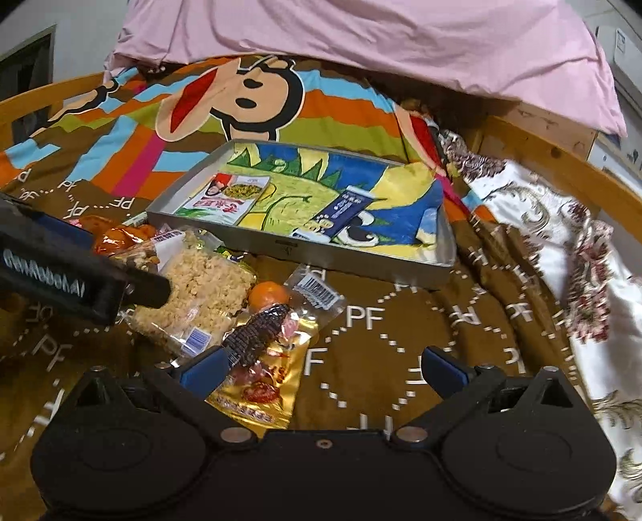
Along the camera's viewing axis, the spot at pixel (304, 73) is 595 mm out.
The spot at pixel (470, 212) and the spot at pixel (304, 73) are 516 mm apart.
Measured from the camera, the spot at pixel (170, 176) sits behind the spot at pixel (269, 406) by 207 mm.
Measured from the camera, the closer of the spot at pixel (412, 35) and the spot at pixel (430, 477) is the spot at pixel (430, 477).
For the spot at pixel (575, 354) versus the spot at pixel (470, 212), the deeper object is the spot at pixel (470, 212).
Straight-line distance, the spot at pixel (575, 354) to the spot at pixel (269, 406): 273 mm.
